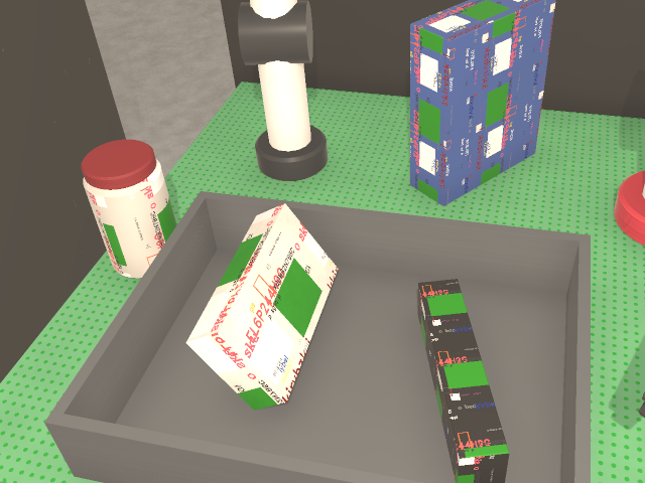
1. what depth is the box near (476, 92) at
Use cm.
77.6
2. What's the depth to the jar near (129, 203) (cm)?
72.0
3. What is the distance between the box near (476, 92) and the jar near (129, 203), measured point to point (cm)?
38.1
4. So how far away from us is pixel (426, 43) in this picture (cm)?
74.0
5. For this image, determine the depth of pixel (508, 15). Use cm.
74.7
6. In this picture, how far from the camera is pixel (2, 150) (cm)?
101.2
